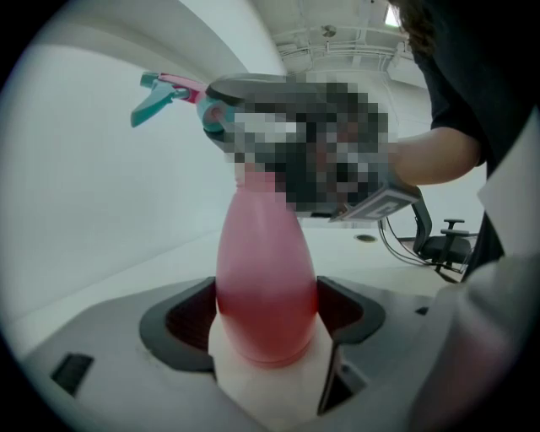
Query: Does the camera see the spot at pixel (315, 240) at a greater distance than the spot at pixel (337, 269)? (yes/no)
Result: yes
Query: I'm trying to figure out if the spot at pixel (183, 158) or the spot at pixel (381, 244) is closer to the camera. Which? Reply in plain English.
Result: Between the spot at pixel (183, 158) and the spot at pixel (381, 244), the lens is nearest to the spot at pixel (381, 244).
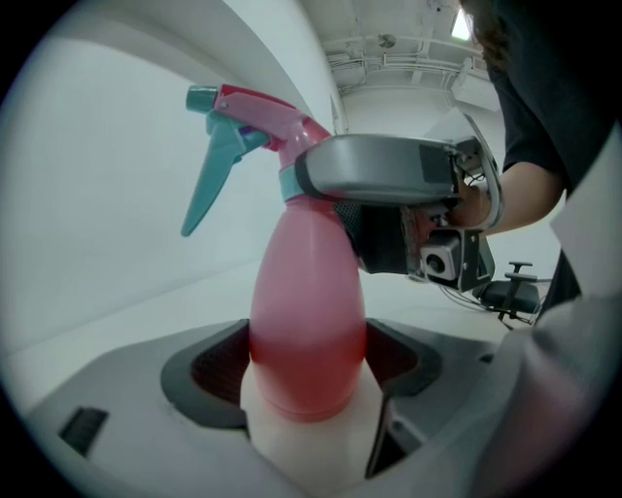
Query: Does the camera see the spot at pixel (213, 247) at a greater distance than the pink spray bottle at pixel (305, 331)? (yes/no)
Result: yes
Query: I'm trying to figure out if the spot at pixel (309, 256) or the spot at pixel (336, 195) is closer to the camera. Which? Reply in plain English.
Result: Between the spot at pixel (309, 256) and the spot at pixel (336, 195), the lens is nearest to the spot at pixel (336, 195).
